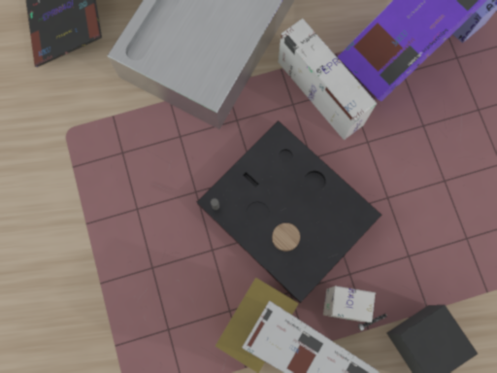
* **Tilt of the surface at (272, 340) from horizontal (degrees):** 31°
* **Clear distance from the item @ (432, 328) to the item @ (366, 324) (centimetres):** 1.1 centimetres
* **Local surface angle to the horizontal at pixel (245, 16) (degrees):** 0°
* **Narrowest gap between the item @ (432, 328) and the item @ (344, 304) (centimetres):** 2.6 centimetres
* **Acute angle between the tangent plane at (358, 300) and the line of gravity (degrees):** 90°
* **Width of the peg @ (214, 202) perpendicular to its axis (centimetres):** 0.7 centimetres
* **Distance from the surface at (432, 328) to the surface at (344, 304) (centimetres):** 7.7 centimetres
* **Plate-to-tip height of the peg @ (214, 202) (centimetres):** 2.0 centimetres
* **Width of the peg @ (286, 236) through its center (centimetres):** 2.5 centimetres
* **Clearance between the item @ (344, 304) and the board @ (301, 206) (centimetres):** 0.9 centimetres
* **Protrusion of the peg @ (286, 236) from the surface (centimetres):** 0.7 centimetres
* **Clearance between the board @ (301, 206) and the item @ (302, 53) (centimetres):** 3.3 centimetres
